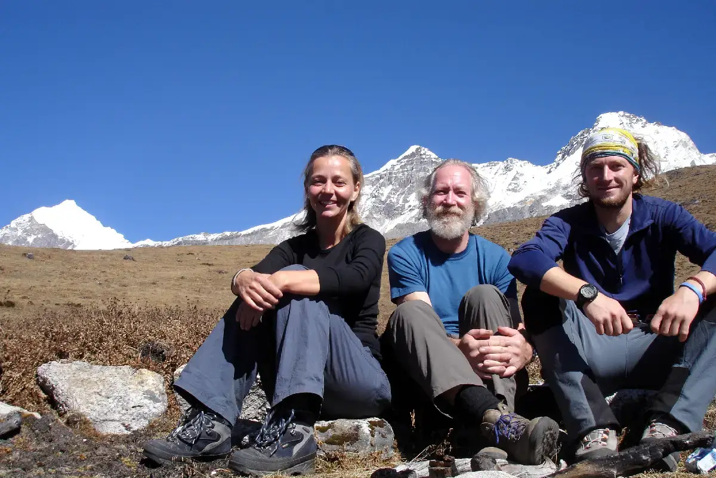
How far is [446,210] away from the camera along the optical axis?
4492 millimetres

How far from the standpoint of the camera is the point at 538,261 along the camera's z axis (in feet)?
11.7

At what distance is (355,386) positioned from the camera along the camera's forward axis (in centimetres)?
354

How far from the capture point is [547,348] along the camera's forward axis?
11.6 ft

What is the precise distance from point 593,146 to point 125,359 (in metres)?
3.95

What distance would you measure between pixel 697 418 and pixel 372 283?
6.40 feet

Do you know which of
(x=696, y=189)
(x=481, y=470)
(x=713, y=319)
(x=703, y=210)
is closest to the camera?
(x=481, y=470)

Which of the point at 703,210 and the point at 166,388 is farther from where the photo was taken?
the point at 703,210

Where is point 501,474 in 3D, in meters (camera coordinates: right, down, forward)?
(0.62, 1.02, 2.63)

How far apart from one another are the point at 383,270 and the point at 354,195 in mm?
26499

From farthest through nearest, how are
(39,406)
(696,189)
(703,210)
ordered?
(696,189), (703,210), (39,406)

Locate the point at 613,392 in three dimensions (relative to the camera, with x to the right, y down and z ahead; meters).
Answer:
(1.60, 0.96, 3.82)

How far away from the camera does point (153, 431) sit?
14.0ft

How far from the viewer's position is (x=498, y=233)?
42531 mm

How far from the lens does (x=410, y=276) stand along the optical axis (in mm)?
4184

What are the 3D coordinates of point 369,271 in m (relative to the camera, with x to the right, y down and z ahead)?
(0.07, 0.20, 3.74)

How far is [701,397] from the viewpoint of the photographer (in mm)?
3178

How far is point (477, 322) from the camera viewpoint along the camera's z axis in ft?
12.3

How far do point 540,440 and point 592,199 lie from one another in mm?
1798

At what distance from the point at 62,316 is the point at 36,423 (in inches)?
233

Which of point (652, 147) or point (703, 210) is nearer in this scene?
point (652, 147)

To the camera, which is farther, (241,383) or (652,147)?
(652,147)

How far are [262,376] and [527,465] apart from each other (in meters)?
1.69
